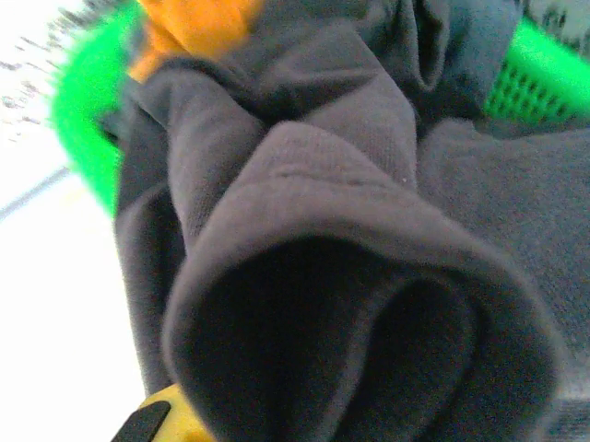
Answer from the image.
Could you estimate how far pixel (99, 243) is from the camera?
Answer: 30.9 cm.
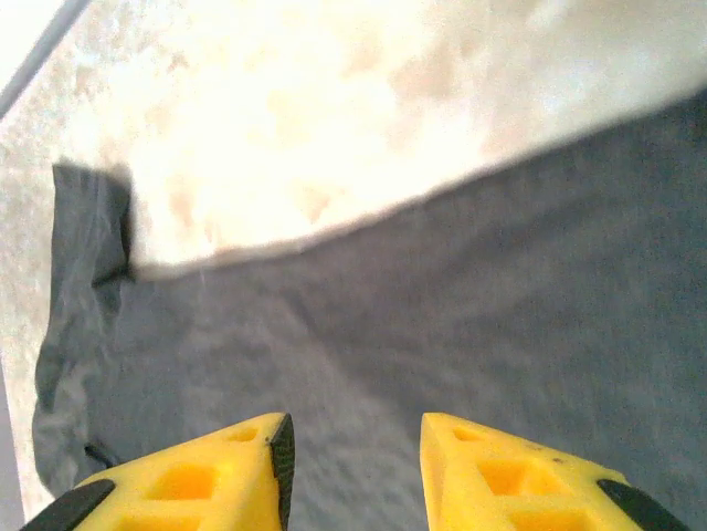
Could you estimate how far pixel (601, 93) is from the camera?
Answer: 16.0 cm.
